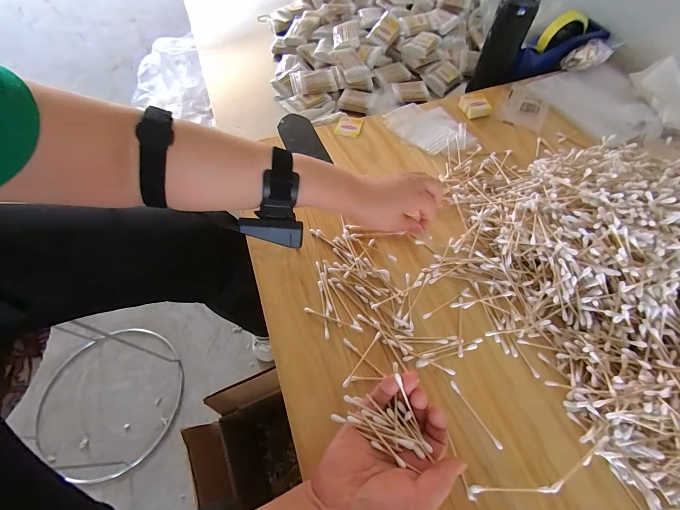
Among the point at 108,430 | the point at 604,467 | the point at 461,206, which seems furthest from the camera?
the point at 108,430

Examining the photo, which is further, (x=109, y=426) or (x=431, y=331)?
(x=109, y=426)

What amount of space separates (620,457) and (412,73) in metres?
0.705

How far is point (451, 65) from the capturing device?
67.6 centimetres

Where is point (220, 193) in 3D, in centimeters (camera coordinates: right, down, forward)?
(-12.0, -6.2, 31.5)

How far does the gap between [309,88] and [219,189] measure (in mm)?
417

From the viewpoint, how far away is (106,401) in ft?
2.520

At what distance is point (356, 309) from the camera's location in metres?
0.373

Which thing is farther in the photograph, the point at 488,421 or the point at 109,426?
the point at 109,426

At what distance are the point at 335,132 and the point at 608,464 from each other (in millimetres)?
531

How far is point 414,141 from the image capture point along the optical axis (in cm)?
51.3

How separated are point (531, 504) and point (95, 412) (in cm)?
91.0

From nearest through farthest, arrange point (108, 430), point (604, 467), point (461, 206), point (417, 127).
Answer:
1. point (604, 467)
2. point (461, 206)
3. point (417, 127)
4. point (108, 430)

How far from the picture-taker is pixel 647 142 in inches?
19.88

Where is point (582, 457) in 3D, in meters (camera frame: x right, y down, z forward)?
(0.228, 0.190, 0.294)

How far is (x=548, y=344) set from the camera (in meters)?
0.348

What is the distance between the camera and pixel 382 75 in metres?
0.666

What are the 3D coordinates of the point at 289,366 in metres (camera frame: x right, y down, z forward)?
(-0.054, 0.120, 0.338)

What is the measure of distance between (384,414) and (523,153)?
46.4 centimetres

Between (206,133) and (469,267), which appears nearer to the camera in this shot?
(206,133)

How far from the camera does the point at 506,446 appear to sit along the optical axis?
0.998ft

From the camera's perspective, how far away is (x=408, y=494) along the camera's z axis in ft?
0.785

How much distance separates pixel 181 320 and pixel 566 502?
0.864m
